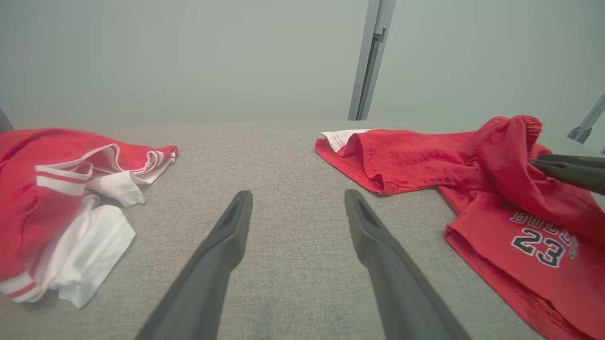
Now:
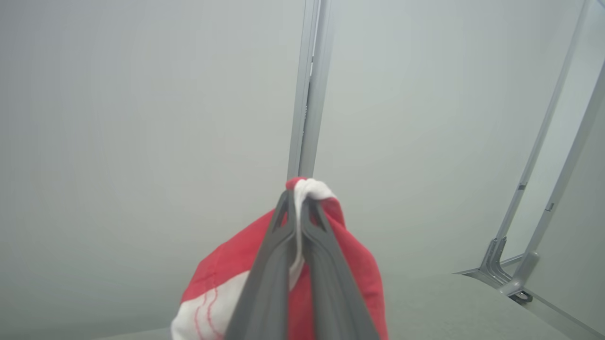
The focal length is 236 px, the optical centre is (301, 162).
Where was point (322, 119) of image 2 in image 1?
out of view
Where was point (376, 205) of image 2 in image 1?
[451, 66]
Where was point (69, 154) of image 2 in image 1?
out of view
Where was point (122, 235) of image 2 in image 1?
[232, 67]
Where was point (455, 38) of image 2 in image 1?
out of view
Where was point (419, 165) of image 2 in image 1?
[507, 22]
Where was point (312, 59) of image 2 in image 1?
out of view
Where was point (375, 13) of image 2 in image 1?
out of view
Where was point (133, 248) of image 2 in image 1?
[240, 80]
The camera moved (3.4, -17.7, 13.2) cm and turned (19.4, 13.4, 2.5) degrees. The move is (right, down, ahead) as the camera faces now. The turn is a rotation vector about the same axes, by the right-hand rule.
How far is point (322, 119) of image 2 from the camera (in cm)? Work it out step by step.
Same point in image 1: out of view, so can't triangulate
Depth by eye ~ 57.3 cm
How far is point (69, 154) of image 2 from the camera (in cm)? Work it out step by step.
Same point in image 1: out of view, so can't triangulate
Depth by eye ~ 39.4 cm
